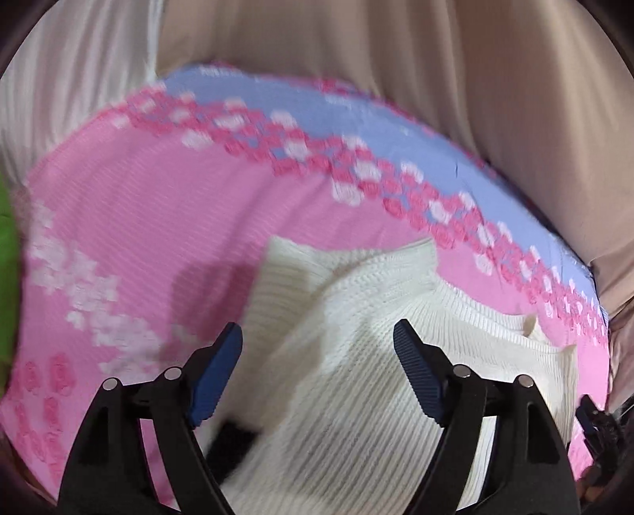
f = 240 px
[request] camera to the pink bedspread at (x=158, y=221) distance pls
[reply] That's 17.2cm.
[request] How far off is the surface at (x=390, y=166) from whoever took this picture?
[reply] Depth: 28.8cm.
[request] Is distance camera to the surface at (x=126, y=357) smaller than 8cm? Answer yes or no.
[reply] No.
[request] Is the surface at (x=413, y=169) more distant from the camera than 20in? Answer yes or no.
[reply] No.
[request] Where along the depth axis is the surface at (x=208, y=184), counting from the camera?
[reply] Depth: 20.3cm.
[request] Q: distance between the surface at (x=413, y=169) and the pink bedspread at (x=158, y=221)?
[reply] Roughly 31.2cm in a straight line.
